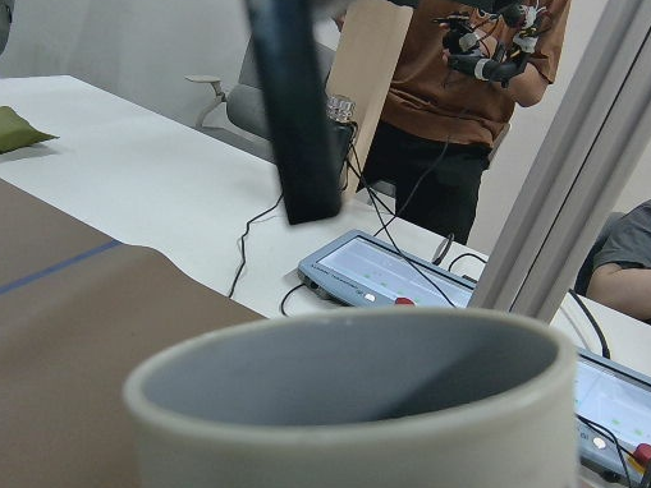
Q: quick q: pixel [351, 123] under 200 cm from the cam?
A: Yes
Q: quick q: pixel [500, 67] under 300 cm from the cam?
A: Yes
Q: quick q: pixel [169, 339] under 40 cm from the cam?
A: No
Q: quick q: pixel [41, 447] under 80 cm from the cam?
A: Yes
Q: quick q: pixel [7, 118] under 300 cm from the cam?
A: Yes
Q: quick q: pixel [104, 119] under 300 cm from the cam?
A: Yes
